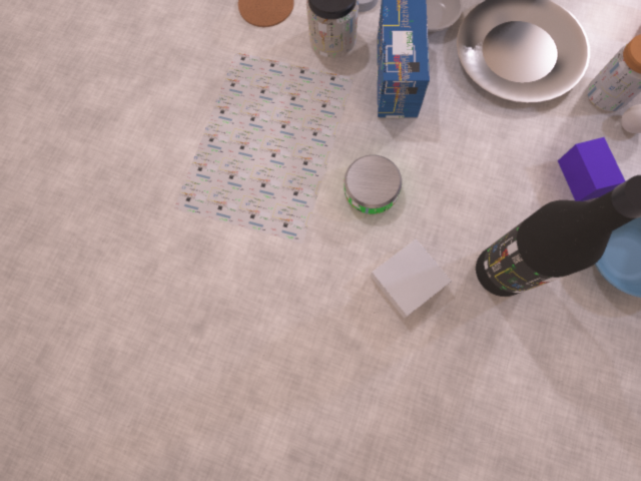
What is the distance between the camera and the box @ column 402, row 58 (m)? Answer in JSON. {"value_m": 0.611}
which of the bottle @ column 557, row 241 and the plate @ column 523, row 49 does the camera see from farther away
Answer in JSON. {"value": "plate"}
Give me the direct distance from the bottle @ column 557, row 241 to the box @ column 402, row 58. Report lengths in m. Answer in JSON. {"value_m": 0.344}
